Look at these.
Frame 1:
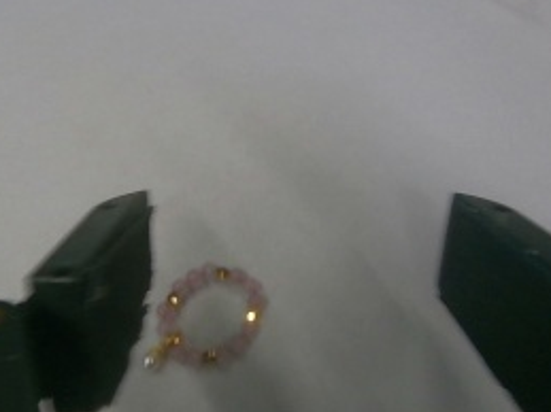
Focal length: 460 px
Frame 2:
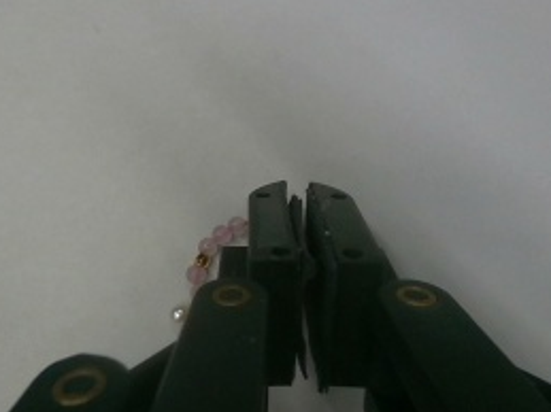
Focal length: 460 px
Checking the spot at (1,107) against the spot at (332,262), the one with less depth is the spot at (332,262).
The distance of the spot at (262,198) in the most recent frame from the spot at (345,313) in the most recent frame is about 3.0 cm.
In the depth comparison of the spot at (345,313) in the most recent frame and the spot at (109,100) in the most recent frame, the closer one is the spot at (345,313) in the most recent frame.
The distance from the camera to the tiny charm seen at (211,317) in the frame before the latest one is 12.0 cm.
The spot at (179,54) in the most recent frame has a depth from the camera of 13.4 cm.
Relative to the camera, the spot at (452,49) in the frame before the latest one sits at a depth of 16.3 cm.
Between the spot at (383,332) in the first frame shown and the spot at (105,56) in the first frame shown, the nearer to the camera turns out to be the spot at (383,332) in the first frame shown.
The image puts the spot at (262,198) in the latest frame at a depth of 9.2 cm.
